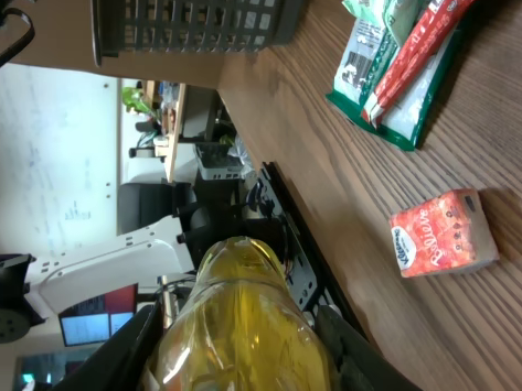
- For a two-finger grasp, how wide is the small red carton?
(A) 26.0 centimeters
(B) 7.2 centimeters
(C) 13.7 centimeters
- B
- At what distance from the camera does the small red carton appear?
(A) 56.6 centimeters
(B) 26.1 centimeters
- B
